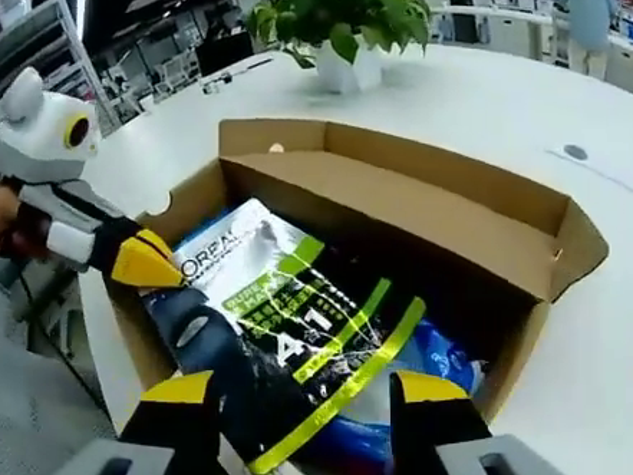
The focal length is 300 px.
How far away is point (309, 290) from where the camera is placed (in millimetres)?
173

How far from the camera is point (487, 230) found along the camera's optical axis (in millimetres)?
186

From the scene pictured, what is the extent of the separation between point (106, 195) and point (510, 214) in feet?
2.42

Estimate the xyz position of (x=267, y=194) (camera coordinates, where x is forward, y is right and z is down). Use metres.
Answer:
(0.249, -0.041, -0.036)

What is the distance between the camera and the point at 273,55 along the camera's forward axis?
131.1 cm

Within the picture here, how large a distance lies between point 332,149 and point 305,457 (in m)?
0.33

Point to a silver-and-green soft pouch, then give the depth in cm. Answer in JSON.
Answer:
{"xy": [273, 320], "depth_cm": 16.2}

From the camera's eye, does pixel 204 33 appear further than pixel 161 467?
Yes

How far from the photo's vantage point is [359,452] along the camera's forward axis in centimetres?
11.2

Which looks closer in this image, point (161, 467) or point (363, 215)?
point (161, 467)

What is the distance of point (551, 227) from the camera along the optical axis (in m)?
0.20

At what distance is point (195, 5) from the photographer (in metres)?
4.39

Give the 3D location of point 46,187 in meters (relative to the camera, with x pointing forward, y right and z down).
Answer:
(0.146, -0.187, -0.036)

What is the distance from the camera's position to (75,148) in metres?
0.16

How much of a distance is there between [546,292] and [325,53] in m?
0.58

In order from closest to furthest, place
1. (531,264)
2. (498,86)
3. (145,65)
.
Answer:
(531,264)
(498,86)
(145,65)

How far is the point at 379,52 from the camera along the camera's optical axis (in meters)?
0.55

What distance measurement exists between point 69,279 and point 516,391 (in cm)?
230.7
